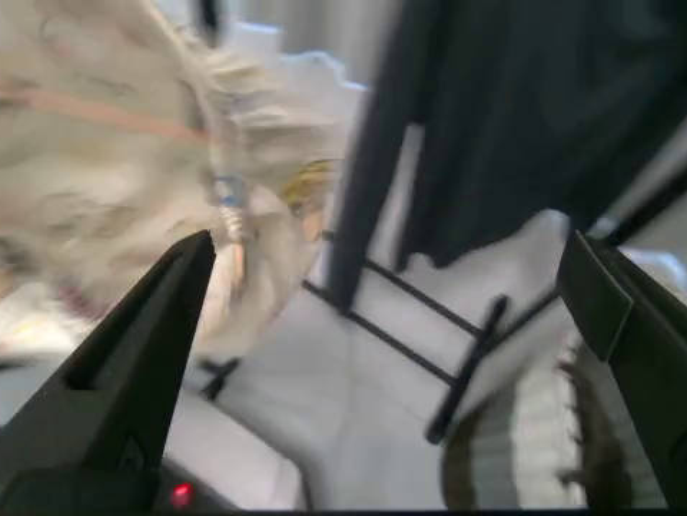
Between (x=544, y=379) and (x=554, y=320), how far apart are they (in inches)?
23.24

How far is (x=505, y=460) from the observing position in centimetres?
65.4

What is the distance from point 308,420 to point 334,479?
4.81 inches

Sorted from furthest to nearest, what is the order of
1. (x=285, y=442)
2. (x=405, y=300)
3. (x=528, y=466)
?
(x=405, y=300) > (x=285, y=442) > (x=528, y=466)

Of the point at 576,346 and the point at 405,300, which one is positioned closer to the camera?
the point at 576,346

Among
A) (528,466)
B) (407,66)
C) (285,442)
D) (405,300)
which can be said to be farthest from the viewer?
(405,300)

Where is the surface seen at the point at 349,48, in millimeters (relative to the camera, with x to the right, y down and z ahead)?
(20, -636, 1395)

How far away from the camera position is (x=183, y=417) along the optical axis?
689mm

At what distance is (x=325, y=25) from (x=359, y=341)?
0.98m

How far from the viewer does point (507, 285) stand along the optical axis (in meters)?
1.17

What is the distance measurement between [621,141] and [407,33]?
1.206 feet

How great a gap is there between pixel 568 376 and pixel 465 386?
1.452 ft

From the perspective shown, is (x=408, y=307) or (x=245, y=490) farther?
(x=408, y=307)

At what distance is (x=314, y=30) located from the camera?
142.6 centimetres

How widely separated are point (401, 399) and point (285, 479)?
0.38 m

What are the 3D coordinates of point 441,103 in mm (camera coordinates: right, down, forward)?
(111, -174, 519)

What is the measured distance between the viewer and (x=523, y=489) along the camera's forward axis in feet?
1.98

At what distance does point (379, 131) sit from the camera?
1.651 ft

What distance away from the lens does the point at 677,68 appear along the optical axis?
0.51 m

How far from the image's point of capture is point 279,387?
967 mm

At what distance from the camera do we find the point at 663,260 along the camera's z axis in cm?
127.7

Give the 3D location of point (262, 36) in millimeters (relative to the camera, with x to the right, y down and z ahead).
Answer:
(-264, -723, 1506)
